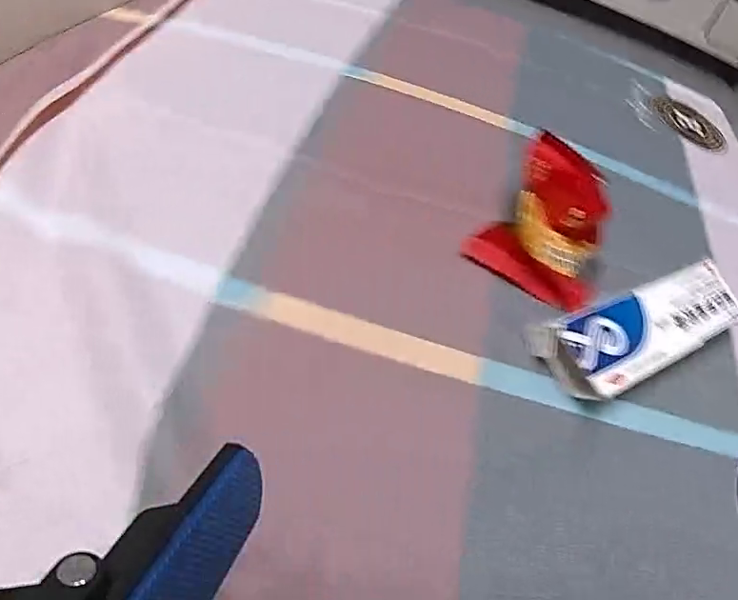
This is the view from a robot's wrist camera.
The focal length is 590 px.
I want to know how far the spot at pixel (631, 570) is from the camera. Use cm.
20.6 centimeters.
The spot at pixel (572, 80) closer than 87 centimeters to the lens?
Yes.
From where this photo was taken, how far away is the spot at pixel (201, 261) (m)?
0.265 meters.
